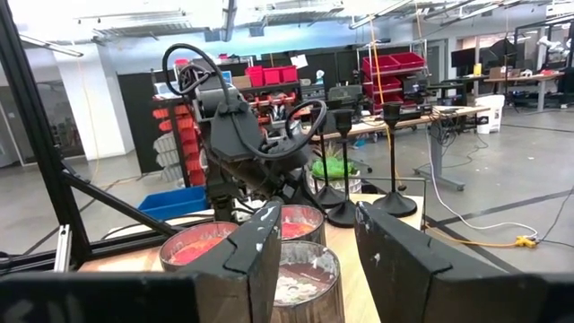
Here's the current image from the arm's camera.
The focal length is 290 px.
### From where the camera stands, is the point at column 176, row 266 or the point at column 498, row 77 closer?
point at column 176, row 266

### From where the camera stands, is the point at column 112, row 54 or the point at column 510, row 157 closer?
point at column 510, row 157

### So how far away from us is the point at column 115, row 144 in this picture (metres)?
5.22

